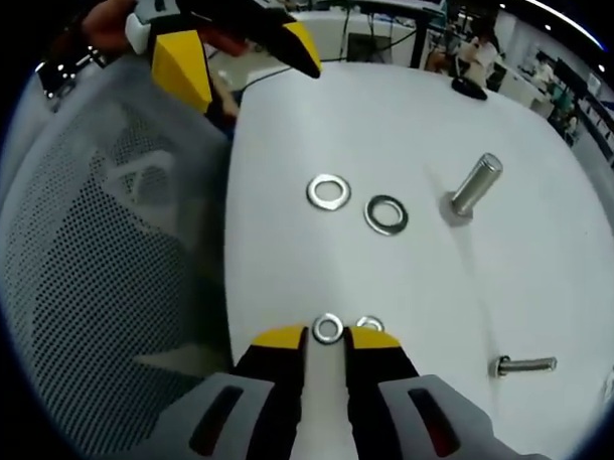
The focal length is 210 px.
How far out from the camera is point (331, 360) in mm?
112

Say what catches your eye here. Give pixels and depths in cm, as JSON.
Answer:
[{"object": "white table", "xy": [391, 108], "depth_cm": 23.9}, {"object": "large washers", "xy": [329, 192], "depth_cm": 17.1}]

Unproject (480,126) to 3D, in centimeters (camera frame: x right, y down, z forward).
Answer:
(28.2, -17.4, 23.2)

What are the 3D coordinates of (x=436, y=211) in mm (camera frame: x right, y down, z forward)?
(109, -16, 157)

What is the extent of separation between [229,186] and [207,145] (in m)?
0.064

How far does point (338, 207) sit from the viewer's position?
16.3 centimetres

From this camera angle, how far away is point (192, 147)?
0.180 m

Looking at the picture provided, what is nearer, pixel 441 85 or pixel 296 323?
pixel 296 323

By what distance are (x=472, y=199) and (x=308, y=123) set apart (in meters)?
0.185

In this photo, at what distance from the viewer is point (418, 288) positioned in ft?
0.423

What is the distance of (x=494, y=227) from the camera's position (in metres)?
0.146

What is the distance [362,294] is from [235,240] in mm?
100

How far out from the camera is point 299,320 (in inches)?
4.93

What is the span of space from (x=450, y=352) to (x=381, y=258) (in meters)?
0.087

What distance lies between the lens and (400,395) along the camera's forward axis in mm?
45

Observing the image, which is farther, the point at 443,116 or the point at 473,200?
the point at 443,116

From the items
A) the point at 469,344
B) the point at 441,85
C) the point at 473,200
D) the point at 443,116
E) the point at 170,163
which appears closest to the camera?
the point at 469,344

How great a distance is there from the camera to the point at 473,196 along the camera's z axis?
0.124 metres
